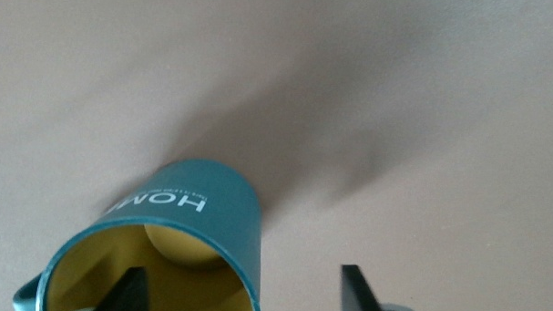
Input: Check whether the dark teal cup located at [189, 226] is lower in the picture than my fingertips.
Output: No.
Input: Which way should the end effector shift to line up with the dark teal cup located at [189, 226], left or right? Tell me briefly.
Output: To grasp the dark teal cup located at [189, 226], the jaws have to slide left.
